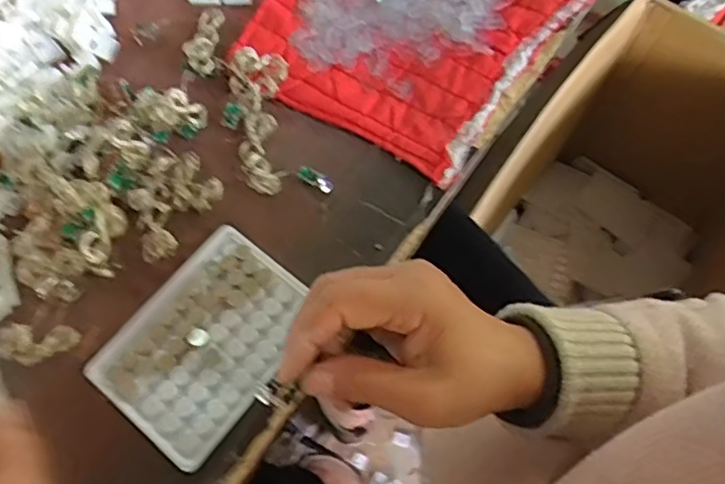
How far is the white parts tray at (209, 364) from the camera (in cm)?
40.6
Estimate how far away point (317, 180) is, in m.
0.454
